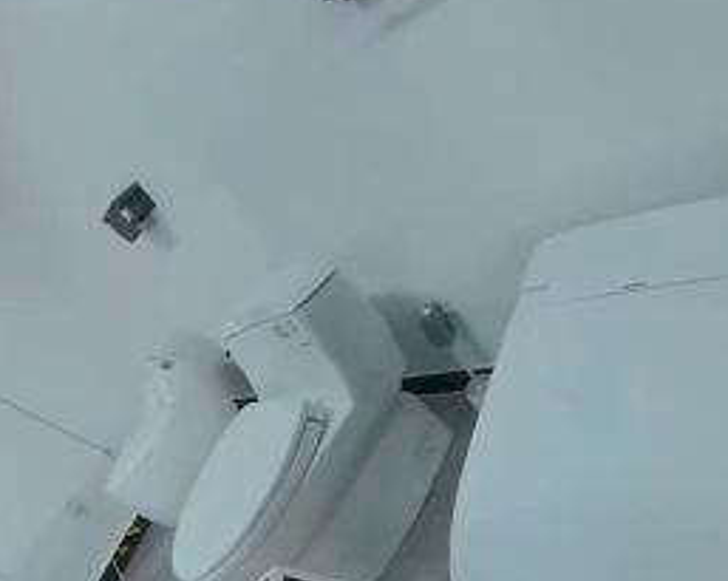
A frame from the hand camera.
Is the lid seen at [661, 437] more distant from the camera than 6.9 inches? True or false?
Answer: True.
Depth estimate for point [576, 296], please.
Answer: ~22.2 inches.
Find the distance between point [372, 281] and the camera.
Answer: ~47.2 inches.
Which lies at the greater depth: point [123, 245] or point [723, 537]?
Answer: Point [123, 245].
Please tell me the depth of point [630, 92] as seen from the camera.
Answer: ~23.9 inches.
distance from camera to point [562, 41]?
Answer: ~24.5 inches.
I want to know how far point [463, 253] is from the camera.
Answer: ~38.9 inches.
